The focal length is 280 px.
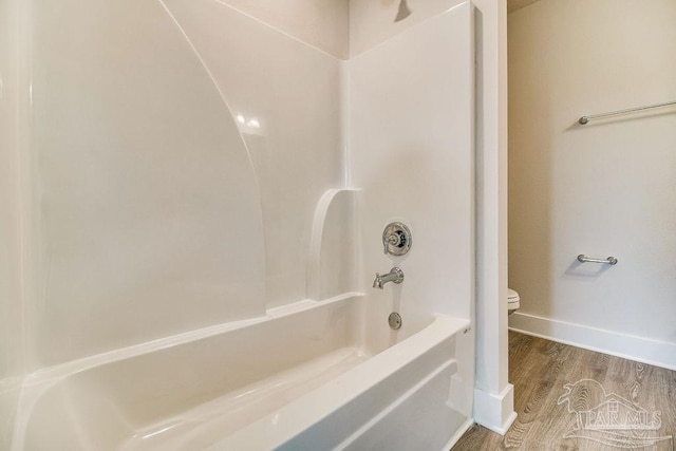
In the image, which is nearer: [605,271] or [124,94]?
[124,94]

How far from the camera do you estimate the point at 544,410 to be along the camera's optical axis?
1.33m

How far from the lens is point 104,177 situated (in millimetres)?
989

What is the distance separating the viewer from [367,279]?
5.57 ft

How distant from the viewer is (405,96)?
1.47 m

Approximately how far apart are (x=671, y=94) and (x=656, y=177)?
49 cm

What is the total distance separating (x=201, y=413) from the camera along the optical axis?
43.5 inches

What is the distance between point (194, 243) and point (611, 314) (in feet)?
8.60

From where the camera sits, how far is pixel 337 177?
5.76 ft

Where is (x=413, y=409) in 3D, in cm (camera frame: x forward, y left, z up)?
(93, -25, -62)

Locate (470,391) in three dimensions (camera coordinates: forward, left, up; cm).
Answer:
(126, -61, -76)

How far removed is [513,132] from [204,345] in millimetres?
2604

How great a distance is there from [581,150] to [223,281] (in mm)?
2477

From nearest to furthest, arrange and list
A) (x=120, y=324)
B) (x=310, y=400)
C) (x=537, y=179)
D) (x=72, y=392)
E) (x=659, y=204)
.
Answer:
(x=310, y=400) < (x=72, y=392) < (x=120, y=324) < (x=659, y=204) < (x=537, y=179)

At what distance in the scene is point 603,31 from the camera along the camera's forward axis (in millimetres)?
1852

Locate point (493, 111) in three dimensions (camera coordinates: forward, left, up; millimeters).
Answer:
(1228, -692, 507)

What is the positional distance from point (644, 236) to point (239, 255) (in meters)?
2.45

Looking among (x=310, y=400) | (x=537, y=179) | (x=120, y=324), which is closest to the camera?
(x=310, y=400)

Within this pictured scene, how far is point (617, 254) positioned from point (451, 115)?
1.61 meters

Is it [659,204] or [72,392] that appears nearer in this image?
[72,392]

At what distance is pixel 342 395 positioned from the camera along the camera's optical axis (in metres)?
0.74

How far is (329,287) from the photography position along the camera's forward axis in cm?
162

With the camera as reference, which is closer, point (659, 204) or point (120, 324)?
point (120, 324)
